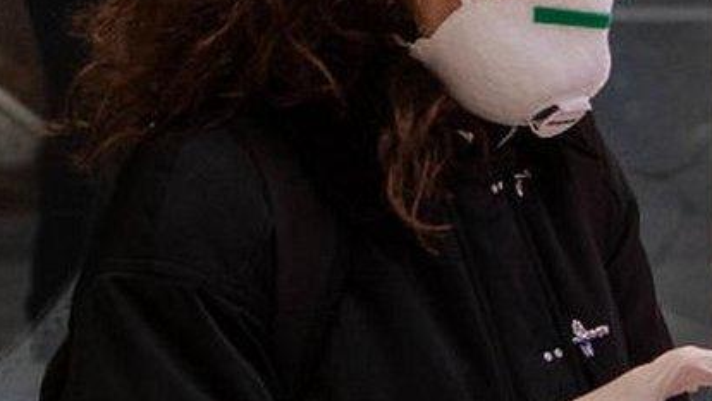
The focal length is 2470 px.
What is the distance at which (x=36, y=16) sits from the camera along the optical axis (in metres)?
3.00

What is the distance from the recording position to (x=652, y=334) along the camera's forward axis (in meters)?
1.68

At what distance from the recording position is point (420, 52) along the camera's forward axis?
1503 mm

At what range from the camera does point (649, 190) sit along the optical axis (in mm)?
3085

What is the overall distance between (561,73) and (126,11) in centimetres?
27

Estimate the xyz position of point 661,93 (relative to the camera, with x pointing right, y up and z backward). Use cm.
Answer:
(38, 13, -307)

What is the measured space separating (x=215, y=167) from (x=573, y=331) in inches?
10.8

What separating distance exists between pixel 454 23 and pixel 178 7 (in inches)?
6.6

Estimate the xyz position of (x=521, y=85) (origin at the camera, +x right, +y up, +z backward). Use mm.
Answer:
(101, 70, -1504)

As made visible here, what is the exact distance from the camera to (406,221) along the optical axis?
141 cm

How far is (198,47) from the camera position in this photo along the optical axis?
1450 mm

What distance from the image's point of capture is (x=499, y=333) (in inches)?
58.2

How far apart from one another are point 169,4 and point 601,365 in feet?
1.15

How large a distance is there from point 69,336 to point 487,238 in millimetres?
258

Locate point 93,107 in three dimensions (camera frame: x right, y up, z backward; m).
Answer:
(-0.17, 0.06, -1.62)

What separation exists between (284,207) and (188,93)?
0.34ft

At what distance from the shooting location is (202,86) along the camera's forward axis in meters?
1.44

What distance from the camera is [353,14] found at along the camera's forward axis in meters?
1.49
